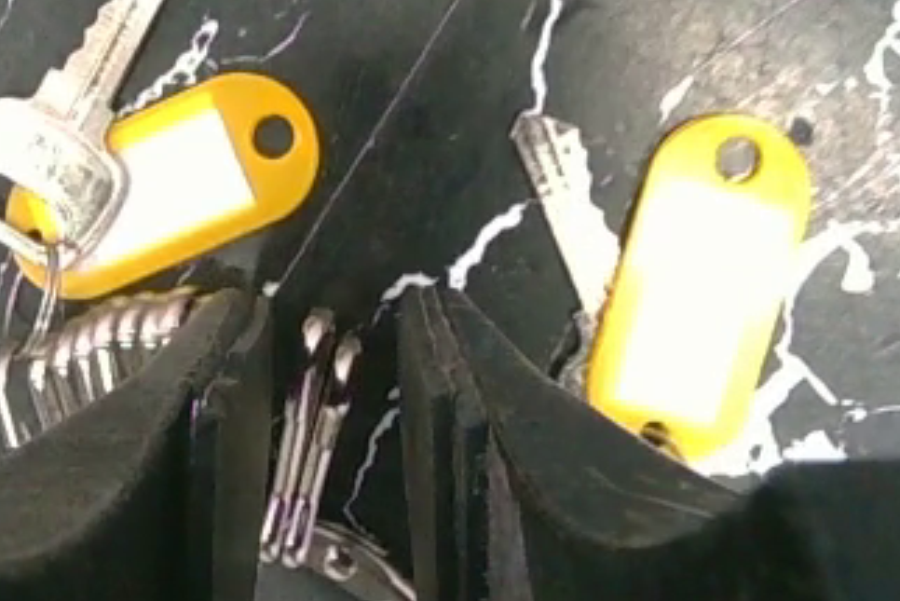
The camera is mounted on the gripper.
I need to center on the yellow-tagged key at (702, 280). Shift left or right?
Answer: Looks like right.
